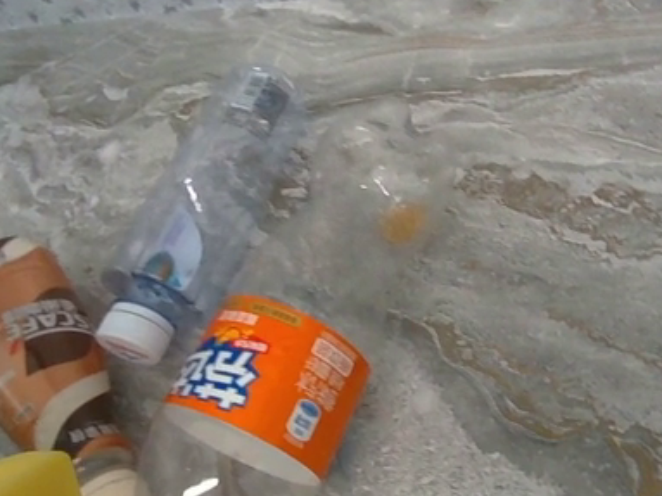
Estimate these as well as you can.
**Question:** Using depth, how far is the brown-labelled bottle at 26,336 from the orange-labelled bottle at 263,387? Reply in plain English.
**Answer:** In the real scene, the brown-labelled bottle at 26,336 and the orange-labelled bottle at 263,387 are separated by 5.3 inches, point to point.

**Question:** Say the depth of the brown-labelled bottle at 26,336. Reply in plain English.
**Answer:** In this image, the depth of the brown-labelled bottle at 26,336 is roughly 12.6 inches.

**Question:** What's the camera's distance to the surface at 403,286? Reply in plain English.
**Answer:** In this image, the depth of the surface at 403,286 is roughly 13.3 inches.

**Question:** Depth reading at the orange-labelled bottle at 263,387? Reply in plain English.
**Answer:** In camera coordinates, the orange-labelled bottle at 263,387 has a depth of 9.8 inches.

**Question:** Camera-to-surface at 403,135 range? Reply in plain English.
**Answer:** The photo places the surface at 403,135 at a depth of 15.9 inches.

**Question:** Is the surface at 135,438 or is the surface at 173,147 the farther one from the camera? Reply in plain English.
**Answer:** Between the surface at 135,438 and the surface at 173,147, the object deeper in the scene is the surface at 173,147.

